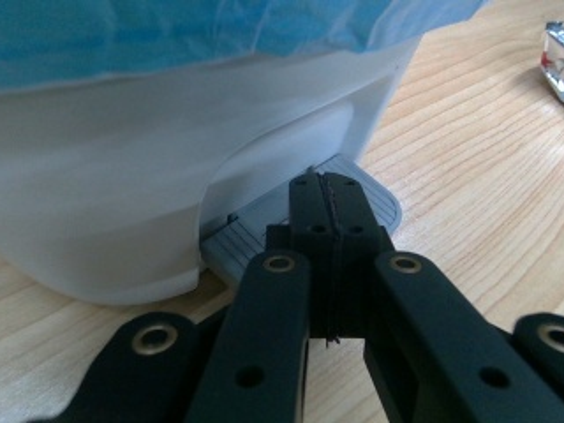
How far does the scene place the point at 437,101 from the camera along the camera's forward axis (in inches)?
9.26

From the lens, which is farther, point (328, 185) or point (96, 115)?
point (328, 185)

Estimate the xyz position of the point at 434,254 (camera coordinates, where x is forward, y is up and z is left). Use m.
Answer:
(0.166, -0.019, -0.067)

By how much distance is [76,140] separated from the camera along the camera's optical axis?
0.07m

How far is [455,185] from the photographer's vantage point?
19.3 cm

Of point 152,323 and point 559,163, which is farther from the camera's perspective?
point 559,163

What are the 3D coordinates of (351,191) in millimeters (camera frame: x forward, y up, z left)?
(97, 5, -18)

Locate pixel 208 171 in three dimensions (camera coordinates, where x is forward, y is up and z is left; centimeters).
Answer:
(8.6, 0.9, 1.6)

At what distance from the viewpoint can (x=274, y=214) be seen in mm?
113

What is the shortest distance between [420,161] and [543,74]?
164 mm

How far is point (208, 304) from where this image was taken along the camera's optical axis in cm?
13.8

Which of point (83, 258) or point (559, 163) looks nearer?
point (83, 258)

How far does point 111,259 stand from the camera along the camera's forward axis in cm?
10.2

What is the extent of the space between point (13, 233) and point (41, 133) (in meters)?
0.04

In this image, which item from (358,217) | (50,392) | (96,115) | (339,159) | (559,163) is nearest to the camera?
(96,115)

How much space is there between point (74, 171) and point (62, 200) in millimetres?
10

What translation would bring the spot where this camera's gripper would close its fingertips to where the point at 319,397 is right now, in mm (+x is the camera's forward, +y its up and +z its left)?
(18, -66, -4)

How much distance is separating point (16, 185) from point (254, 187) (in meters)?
0.06

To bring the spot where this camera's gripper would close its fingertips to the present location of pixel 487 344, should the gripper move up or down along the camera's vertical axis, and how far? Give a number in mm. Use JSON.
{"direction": "down", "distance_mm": 24}

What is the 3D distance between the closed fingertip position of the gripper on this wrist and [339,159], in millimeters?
45

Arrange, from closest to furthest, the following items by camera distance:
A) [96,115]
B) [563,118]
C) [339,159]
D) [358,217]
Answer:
[96,115] → [358,217] → [339,159] → [563,118]

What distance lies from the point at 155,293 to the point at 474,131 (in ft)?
0.65

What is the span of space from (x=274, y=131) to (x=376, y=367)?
65 mm

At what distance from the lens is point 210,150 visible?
0.08 metres

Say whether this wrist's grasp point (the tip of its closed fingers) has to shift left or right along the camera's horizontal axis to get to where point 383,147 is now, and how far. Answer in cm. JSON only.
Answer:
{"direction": "right", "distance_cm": 4.5}

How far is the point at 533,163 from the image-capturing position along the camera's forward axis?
8.40 inches

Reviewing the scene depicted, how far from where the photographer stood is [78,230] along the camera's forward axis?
8.7 cm
